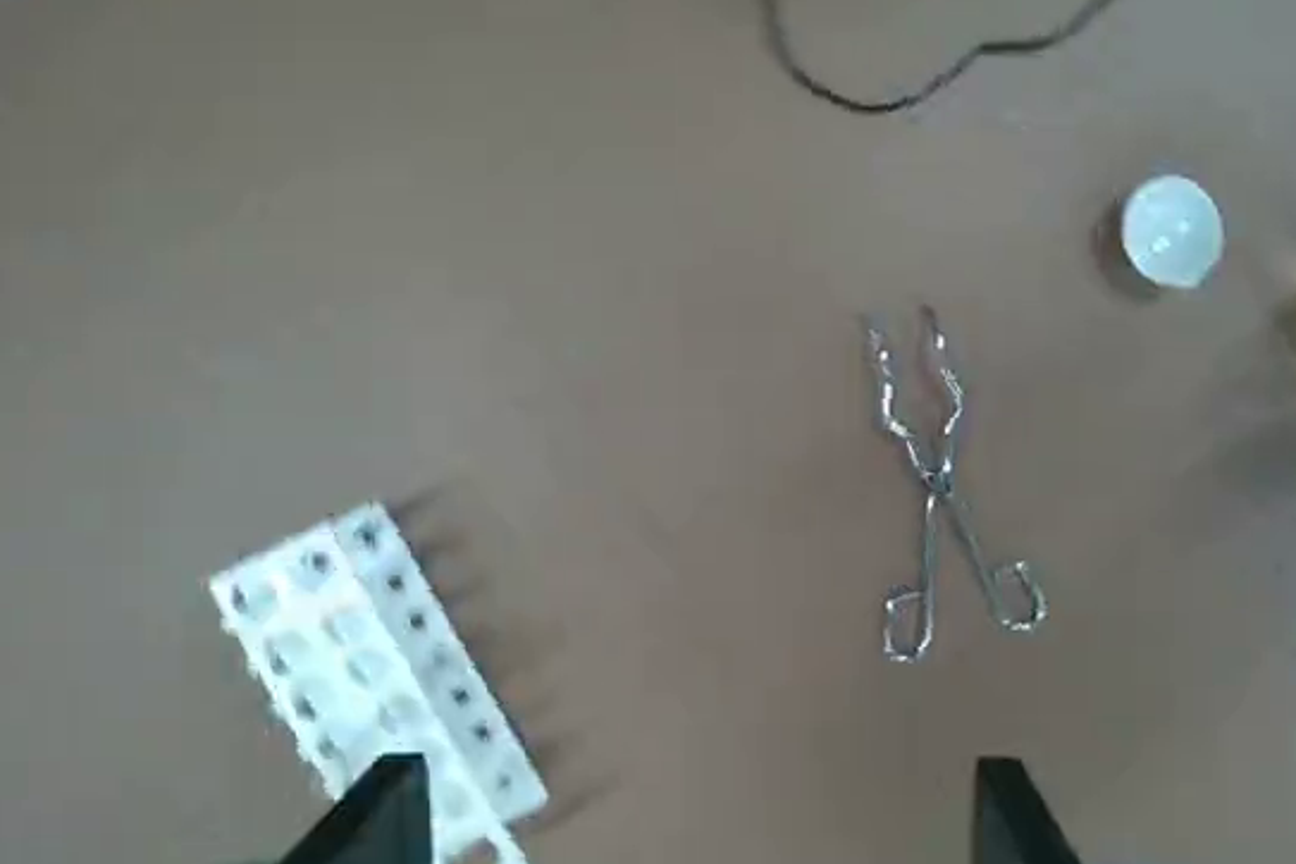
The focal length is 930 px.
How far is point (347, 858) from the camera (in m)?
0.11
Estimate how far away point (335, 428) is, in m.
0.57
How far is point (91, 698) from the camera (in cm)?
57.0
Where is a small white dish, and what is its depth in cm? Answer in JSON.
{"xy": [1170, 218], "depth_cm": 58.8}
